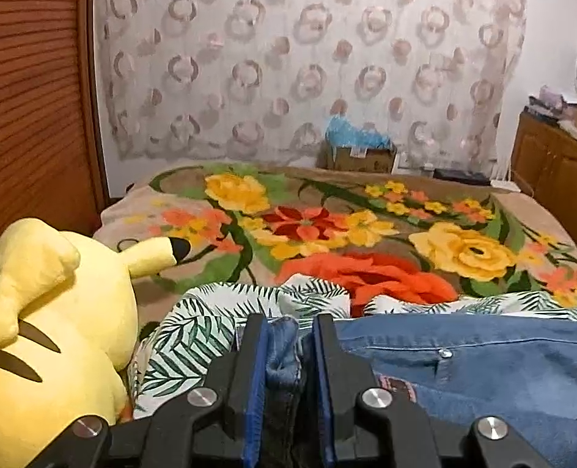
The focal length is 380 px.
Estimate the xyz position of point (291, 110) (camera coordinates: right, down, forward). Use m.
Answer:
(0.014, -0.639, 1.889)

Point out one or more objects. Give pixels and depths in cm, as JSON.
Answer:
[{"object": "yellow plush toy", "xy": [49, 338], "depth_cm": 36.6}]

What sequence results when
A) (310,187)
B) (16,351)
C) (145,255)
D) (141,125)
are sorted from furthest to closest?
(141,125) → (310,187) → (145,255) → (16,351)

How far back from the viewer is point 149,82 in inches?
68.90

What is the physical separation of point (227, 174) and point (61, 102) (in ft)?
1.959

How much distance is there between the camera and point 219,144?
1.955 meters

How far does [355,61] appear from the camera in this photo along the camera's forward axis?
1776 mm

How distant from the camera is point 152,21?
158.4 cm

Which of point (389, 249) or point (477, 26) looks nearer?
point (389, 249)

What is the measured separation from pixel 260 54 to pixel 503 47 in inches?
52.77

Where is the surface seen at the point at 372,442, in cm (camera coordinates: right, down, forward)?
(1.7, 4.1, 6.6)

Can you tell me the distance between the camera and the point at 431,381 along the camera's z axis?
265mm

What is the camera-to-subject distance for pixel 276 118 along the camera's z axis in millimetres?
1904

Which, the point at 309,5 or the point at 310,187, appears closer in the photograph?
the point at 310,187

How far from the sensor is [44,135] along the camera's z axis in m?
0.702

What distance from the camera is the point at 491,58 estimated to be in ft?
5.585

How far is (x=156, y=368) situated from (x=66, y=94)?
0.814m

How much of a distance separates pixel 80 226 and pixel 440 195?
116.2 centimetres
